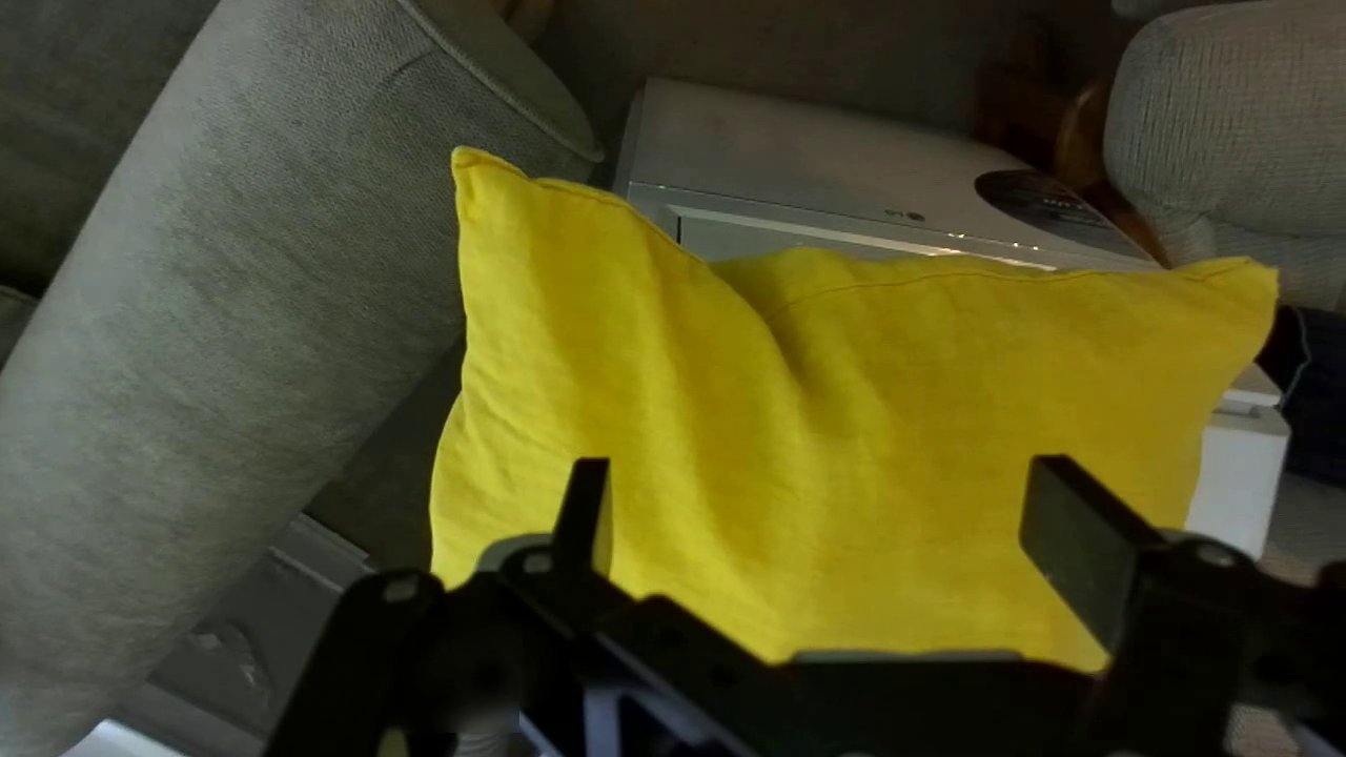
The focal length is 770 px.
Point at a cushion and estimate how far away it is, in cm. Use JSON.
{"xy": [842, 356], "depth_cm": 32.4}
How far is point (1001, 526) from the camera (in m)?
0.331
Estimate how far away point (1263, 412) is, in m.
0.494
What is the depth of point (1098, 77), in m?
0.827
